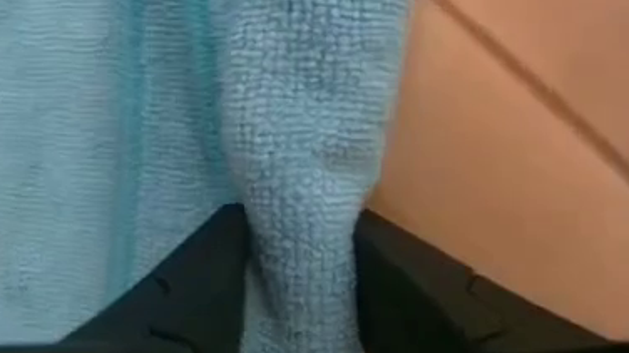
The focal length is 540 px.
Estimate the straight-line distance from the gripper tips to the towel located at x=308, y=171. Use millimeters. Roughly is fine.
16
